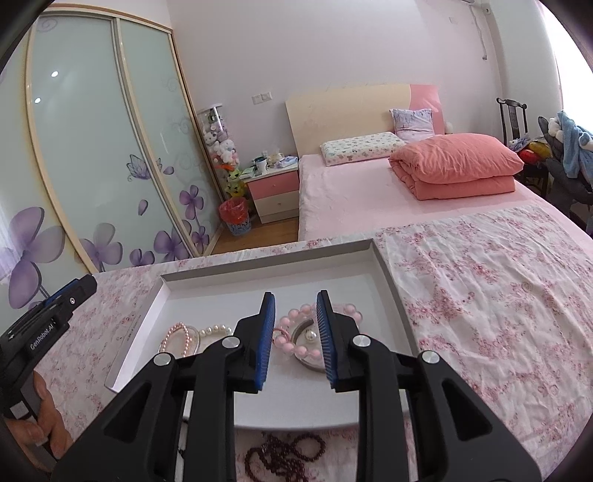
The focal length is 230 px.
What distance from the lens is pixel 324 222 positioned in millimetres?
1024

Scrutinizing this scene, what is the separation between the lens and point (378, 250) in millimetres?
256

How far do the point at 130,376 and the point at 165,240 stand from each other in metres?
1.39

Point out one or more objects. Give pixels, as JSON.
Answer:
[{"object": "dark red bead necklace", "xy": [281, 456]}, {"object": "pink bead bracelet", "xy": [282, 341]}, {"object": "silver bangle", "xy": [307, 363]}, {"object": "pale pink pearl bracelet", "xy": [178, 339]}, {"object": "white pearl strand", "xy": [215, 330]}]

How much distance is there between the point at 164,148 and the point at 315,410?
5.979 ft

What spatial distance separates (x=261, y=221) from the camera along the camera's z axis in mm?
2172

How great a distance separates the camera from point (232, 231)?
80.61 inches

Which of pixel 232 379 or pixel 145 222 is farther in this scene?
pixel 145 222

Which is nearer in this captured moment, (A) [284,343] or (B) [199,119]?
(A) [284,343]

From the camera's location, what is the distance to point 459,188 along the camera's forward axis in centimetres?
87.0

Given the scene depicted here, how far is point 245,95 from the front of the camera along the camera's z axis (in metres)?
1.78

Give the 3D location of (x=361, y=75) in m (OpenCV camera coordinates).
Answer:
(0.603, -1.516, 1.633)

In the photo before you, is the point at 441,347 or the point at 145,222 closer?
the point at 441,347

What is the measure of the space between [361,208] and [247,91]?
5.272 feet

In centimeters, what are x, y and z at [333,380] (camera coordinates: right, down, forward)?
(1.2, 4.3, 6.1)

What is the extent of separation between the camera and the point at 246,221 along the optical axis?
2.02 m

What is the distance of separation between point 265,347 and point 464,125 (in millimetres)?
2815

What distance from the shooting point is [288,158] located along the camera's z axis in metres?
1.96
